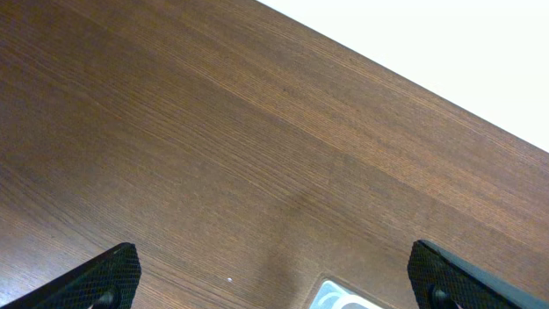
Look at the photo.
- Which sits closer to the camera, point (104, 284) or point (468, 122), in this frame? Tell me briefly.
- Closer: point (104, 284)
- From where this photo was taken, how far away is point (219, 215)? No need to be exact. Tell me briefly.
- It's 0.39 m away.
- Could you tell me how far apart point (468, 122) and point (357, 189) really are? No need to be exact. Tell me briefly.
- Around 0.21 m, point to point.
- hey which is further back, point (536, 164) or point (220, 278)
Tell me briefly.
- Point (536, 164), by depth.
